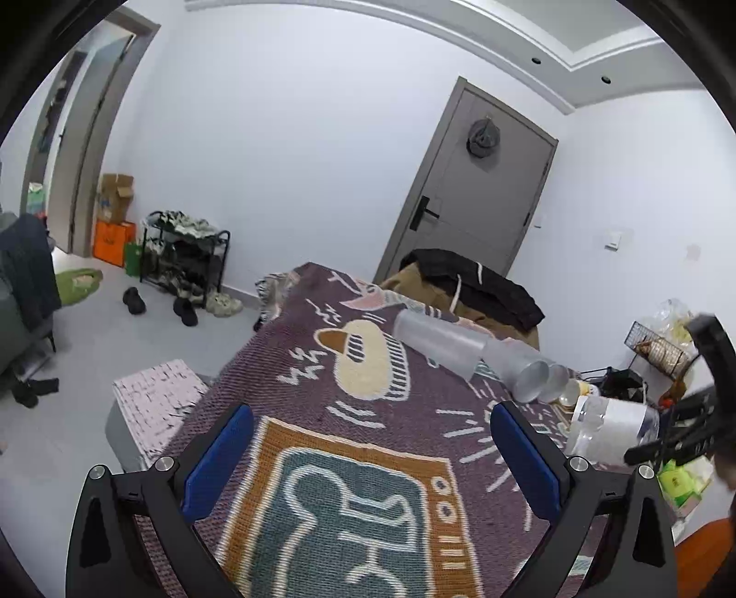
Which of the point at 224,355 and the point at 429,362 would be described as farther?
the point at 224,355

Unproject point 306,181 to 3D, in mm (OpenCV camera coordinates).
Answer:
(-406, -879, 1614)

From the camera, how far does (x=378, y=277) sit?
188.6 cm

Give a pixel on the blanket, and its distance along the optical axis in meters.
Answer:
(350, 483), 0.196 meters

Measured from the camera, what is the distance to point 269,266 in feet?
5.98

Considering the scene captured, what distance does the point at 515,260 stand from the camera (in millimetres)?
1831

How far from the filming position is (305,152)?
5.037ft

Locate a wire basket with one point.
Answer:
[658,350]

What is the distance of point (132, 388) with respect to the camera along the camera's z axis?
471mm

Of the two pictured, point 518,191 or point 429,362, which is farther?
point 518,191

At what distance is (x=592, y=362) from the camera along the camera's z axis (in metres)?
0.97

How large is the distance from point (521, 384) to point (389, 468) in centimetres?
31.7

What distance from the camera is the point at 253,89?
1305 millimetres

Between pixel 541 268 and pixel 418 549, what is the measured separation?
1.79 metres

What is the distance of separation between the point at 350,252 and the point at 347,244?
0.06 metres

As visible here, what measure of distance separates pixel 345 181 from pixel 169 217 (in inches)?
46.79

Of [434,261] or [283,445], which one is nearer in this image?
[283,445]

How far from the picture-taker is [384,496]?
0.20 metres

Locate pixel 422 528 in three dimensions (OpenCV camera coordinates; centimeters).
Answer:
(4.0, 16.2, 17.3)
